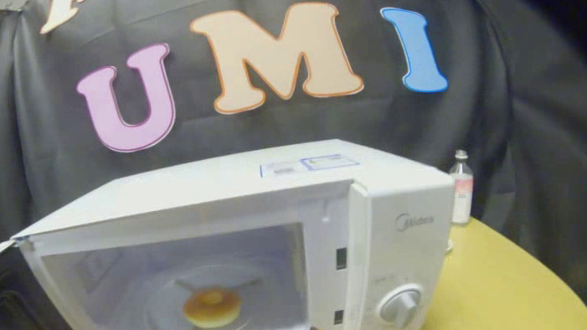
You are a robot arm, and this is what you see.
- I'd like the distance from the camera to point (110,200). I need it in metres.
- Looks like 0.249 metres.
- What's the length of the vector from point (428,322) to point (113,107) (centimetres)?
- About 83.4 centimetres.
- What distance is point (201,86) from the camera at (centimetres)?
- It's about 59.5 centimetres away.
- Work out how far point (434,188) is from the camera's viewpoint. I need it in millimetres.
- Approximately 177 millimetres.
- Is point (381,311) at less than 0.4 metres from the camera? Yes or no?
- yes
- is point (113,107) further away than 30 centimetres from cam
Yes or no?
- yes
